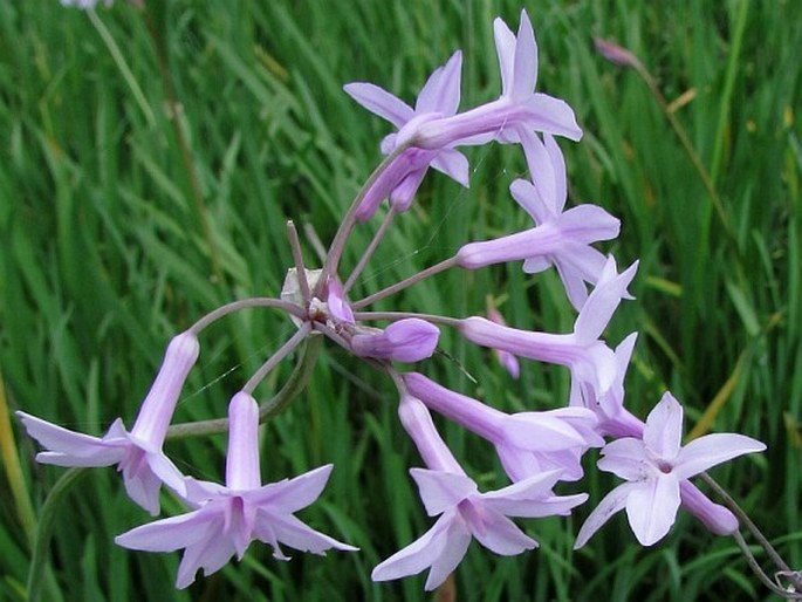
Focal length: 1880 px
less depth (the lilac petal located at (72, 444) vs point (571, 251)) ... the lilac petal located at (72, 444)
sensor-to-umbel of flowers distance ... 22.1 centimetres
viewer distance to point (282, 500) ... 21.2 centimetres
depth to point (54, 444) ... 21.4 centimetres
